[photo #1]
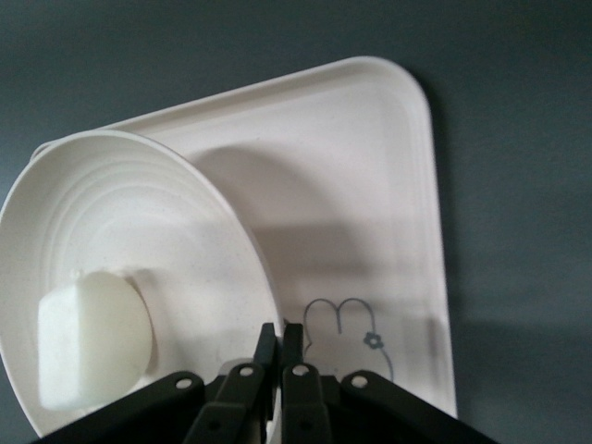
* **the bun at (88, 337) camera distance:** 17.0cm
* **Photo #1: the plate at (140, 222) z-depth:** 18.7cm
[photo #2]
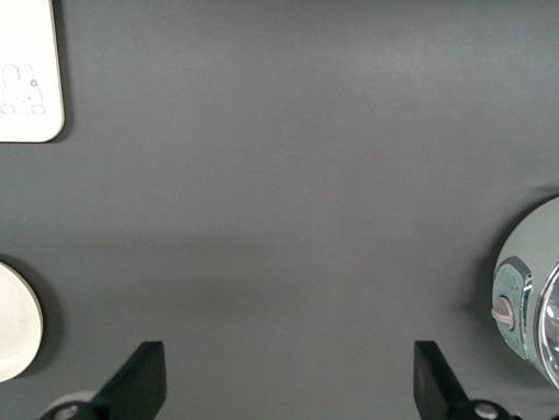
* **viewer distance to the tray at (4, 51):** 56.4cm
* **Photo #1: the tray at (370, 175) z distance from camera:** 18.2cm
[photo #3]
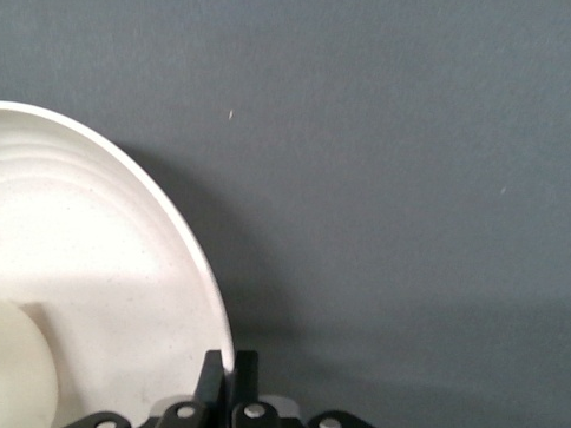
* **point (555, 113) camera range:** 17.9cm
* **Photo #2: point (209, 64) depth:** 54.4cm
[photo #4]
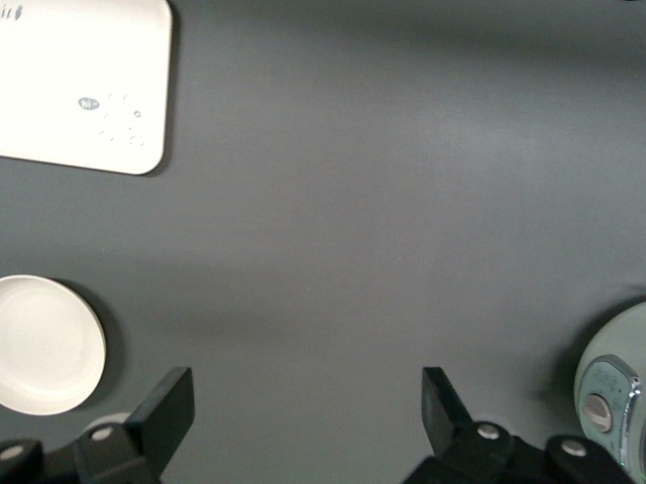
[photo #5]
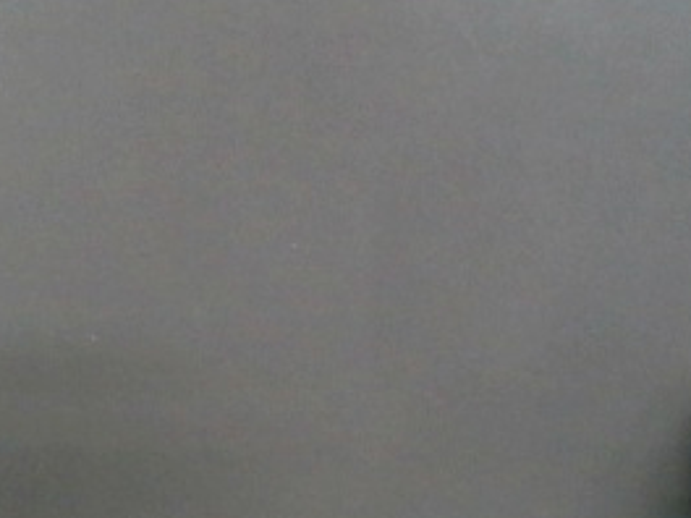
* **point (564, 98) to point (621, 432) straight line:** 19.3cm
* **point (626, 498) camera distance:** 59.4cm
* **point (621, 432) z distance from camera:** 58.7cm
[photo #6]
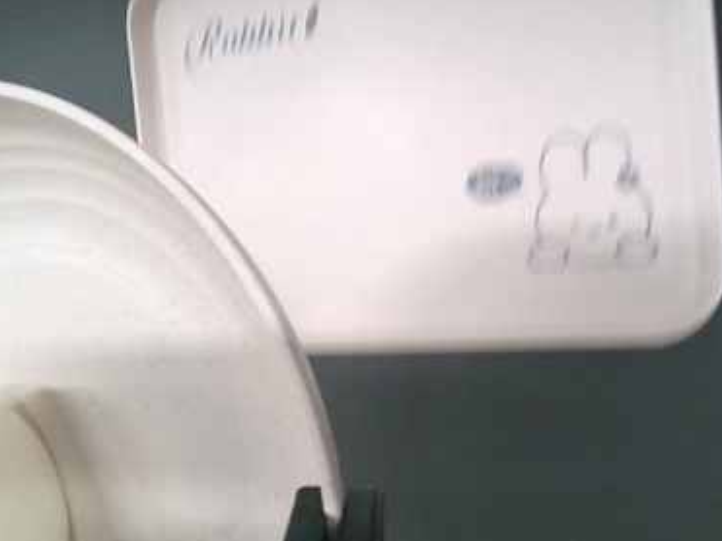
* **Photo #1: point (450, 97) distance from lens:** 16.7cm
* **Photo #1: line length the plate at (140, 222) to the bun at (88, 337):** 6.0cm
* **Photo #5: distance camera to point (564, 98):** 55.1cm
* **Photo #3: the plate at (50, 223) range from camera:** 17.9cm
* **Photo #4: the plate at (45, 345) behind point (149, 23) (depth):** 7.5cm
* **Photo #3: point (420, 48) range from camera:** 18.1cm
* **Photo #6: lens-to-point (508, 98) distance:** 36.1cm
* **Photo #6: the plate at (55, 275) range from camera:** 18.4cm
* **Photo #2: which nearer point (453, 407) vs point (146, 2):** Point (453, 407)
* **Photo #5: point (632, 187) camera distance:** 56.1cm
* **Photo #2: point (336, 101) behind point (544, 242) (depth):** 8.0cm
